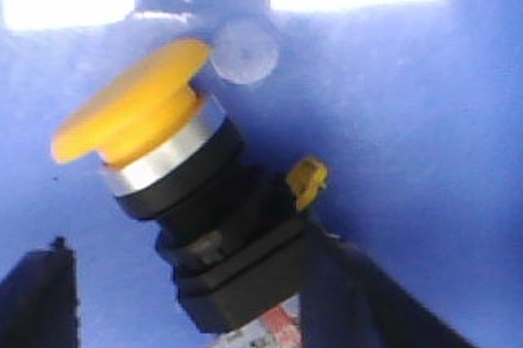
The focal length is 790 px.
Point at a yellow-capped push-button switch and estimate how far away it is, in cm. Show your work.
Pixel: (141, 110)
Opposite edges: (74, 159), (208, 58)
Apparent span = √((208 - 74)² + (159 - 58)²) = 168 px
Actual span ≈ 3.3 cm
Distance = focal length × actual span / apparent span = 790 × 3.3 / 168 = 15.5 cm
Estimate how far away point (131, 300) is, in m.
0.192
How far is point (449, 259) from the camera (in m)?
0.178
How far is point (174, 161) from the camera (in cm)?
15.2
